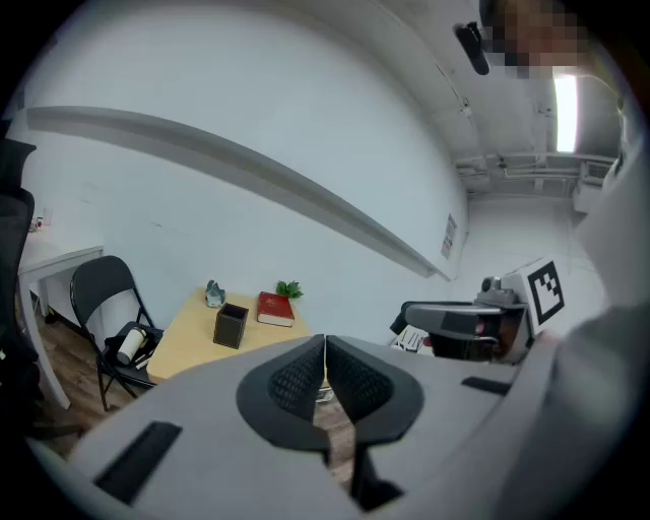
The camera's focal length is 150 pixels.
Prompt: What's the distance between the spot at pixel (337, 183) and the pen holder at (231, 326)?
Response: About 87.3 centimetres.

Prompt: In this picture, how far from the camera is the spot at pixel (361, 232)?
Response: About 119.0 centimetres.

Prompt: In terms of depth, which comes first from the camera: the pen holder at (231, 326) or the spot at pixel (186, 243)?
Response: The pen holder at (231, 326).

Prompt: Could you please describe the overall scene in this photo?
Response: This is a wide-angle view of a white-walled room, with dark gripper fingers in the foreground. A small yellow-topped table holds several objects, and a black chair stands to its left. On the right there is a black-and-white square marker, and a bright light shines on the ceiling above.

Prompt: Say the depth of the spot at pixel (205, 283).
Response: About 74.6 centimetres.

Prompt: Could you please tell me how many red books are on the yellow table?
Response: One red book.

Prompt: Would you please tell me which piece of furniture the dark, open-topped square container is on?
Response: It is on the yellow table.

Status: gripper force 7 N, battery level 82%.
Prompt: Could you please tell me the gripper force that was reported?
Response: The reported gripper force is 7 N.

